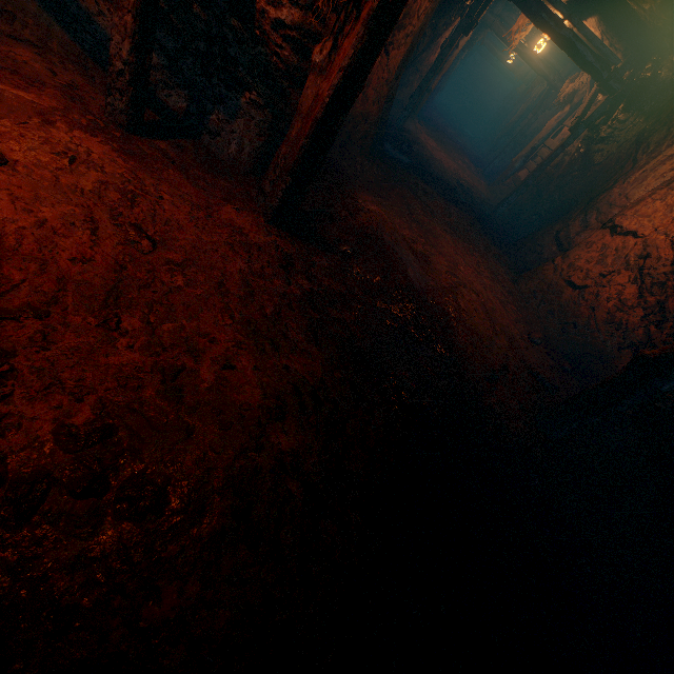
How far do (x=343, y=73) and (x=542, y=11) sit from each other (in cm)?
937

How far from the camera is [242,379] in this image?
7.08ft

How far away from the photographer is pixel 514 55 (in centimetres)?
1590

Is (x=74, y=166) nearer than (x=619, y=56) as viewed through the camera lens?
Yes

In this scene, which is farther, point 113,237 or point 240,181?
point 240,181

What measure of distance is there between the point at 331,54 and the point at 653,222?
601cm

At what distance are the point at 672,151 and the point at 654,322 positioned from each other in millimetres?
3780

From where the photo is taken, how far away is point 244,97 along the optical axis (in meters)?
3.58

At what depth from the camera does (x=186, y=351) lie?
221 centimetres

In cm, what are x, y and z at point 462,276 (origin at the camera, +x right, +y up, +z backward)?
(203, 97, -543)

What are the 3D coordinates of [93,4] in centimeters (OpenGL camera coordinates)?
(-235, 321, -325)

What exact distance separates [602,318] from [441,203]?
13.0 ft

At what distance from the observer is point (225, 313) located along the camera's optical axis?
2.51 m

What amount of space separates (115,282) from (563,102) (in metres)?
14.6

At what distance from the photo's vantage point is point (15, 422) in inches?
60.9

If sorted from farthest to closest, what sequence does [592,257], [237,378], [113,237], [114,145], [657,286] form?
[592,257]
[657,286]
[114,145]
[113,237]
[237,378]

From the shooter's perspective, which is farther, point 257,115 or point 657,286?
point 657,286

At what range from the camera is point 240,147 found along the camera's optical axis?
3826mm

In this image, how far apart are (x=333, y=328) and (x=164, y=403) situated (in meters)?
1.54

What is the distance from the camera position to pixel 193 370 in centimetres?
211

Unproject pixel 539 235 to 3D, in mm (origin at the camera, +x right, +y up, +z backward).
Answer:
(4686, 2349, -7789)

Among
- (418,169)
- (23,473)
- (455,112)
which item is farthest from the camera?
(455,112)

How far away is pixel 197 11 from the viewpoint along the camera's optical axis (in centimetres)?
326
